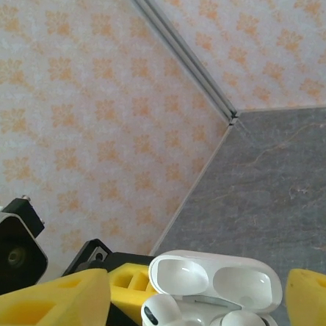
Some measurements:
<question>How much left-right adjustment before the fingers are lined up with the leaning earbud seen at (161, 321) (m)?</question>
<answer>Left: 0.015 metres</answer>
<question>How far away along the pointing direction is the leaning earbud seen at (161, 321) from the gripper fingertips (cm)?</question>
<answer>0.8 centimetres</answer>
